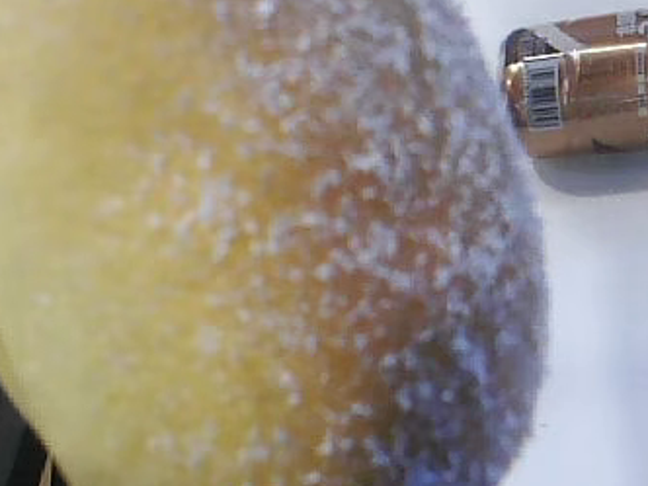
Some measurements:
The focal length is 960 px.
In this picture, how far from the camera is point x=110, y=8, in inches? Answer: It's roughly 2.9 inches from the lens.
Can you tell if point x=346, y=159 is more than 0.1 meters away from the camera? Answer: nope
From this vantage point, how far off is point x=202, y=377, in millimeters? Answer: Close to 75 millimeters.
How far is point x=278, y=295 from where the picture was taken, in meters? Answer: Maybe 0.075 meters.
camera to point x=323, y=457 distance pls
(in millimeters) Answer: Around 77 millimeters.
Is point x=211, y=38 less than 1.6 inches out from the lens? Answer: nope
